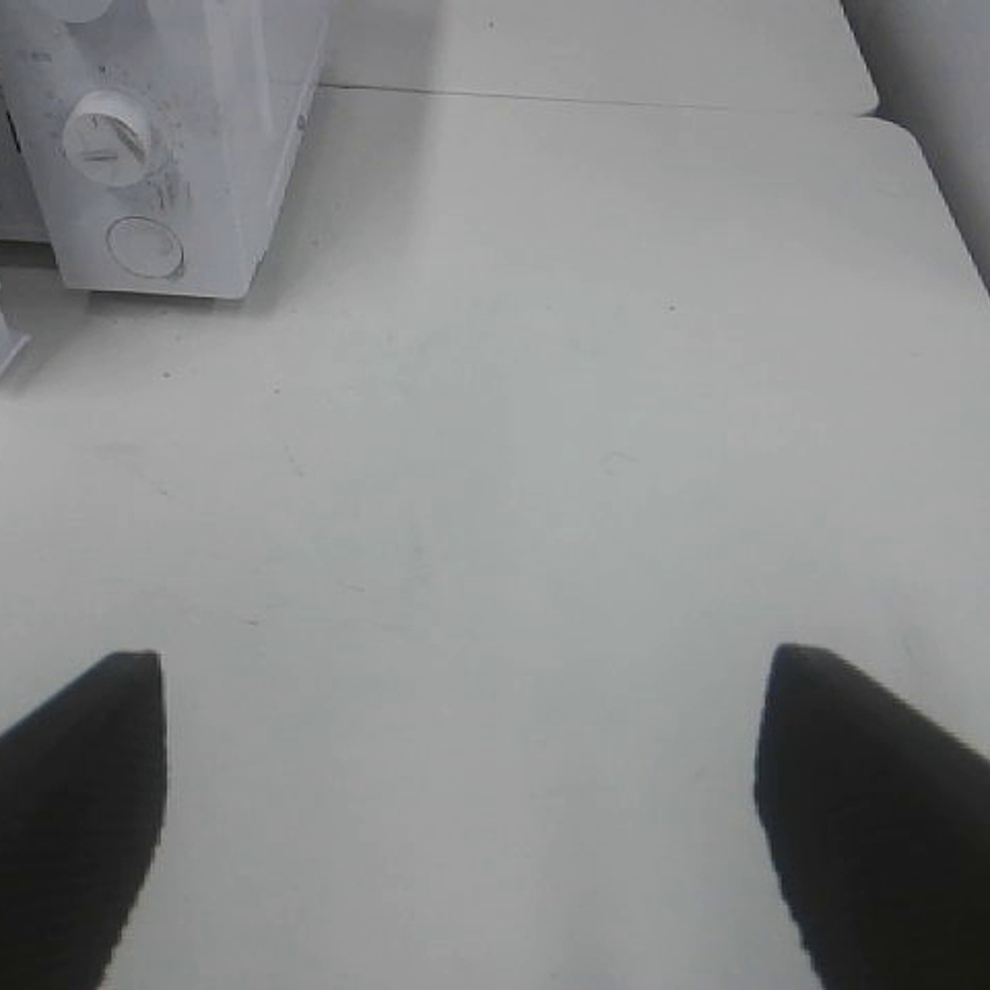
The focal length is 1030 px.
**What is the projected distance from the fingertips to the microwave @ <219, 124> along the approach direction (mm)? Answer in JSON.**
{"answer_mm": 375}

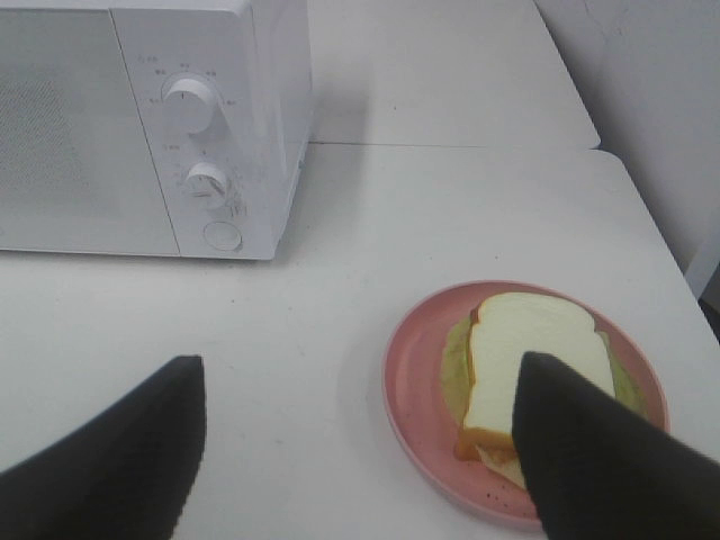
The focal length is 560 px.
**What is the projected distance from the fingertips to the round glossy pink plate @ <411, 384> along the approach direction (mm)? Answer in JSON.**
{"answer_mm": 278}

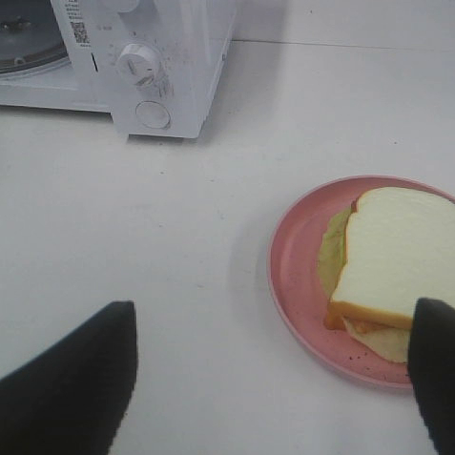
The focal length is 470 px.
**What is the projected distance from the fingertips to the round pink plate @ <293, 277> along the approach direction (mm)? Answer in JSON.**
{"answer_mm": 269}

